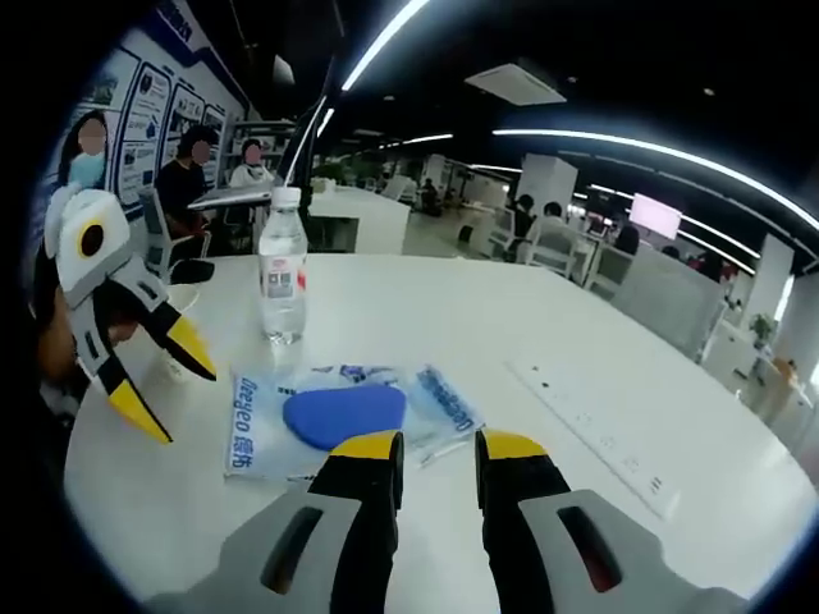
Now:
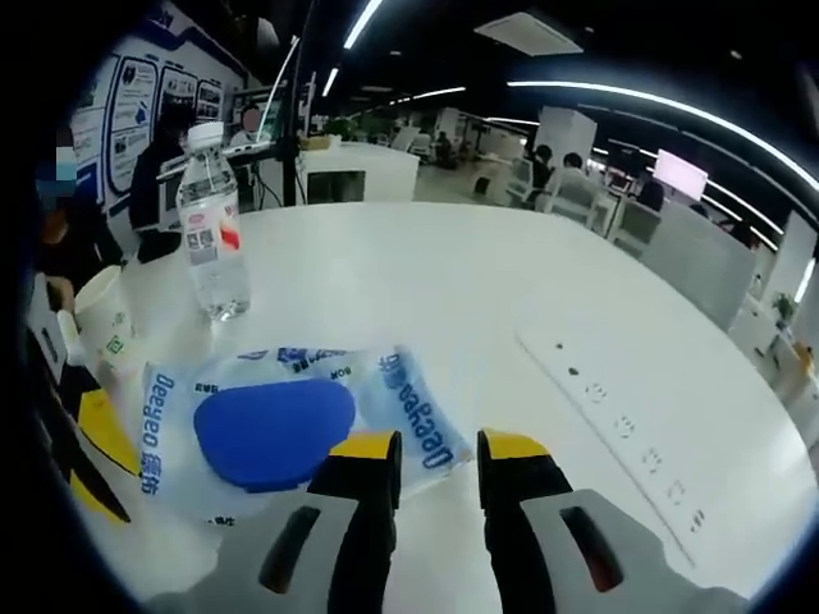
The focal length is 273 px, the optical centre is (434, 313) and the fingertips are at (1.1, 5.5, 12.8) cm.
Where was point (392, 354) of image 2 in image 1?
[424, 370]
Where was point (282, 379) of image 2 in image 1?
[348, 386]
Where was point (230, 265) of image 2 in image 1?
[297, 302]
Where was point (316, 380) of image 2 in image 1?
[376, 386]
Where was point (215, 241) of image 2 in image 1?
[292, 282]
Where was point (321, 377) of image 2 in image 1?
[379, 385]
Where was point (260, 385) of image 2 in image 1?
[331, 389]
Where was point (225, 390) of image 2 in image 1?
[303, 393]
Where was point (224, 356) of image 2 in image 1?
[295, 369]
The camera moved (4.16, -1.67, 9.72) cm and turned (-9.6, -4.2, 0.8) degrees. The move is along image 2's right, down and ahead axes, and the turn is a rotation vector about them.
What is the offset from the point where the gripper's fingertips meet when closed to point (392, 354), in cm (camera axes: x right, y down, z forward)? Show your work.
In image 1: (424, 370)
Lens distortion: small
Without the rotation = (424, 370) rotated by (9.6, 4.2, -0.8) degrees = (445, 323)
Shift in x = 445 - 392 = 53 px
Pixels from centre = 445 - 434 = 11 px
Depth = (focal length × move right - pixels from centre × move ahead) / shift = (273 × 4.16 - 11 × 9.72) / 53 = (1135.68 - 106.92) / 53 = 1028.76 / 53 = 19.4 cm
Right of the camera = (x - centre x) × depth / focal length = (392 - 434) × 19.4 / 273 = -3.0 cm
Down from the camera = (y - centre y) × depth / focal length = (354 - 313) × 19.4 / 273 = 2.9 cm
From the fingertips = (right, down, depth) - fingertips = (-3.0, 2.9, 19.4) - (1.1, 5.5, 12.8) = (-4.1, -2.6, 6.6) cm
Would the fingertips close on that exact spot? no
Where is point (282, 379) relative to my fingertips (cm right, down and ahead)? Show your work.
In image 1: (348, 386)
Lens distortion: too large to triangulate
Estimated depth ≈ 15.9 cm
Right of the camera ≈ -10.3 cm
Down from the camera ≈ 4.5 cm
From the fingertips = (right, down, depth) - fingertips = (-10.3, 4.5, 15.9) - (1.1, 5.5, 12.8) = (-11.4, -1.0, 3.1) cm
Would the fingertips close on that exact spot? no
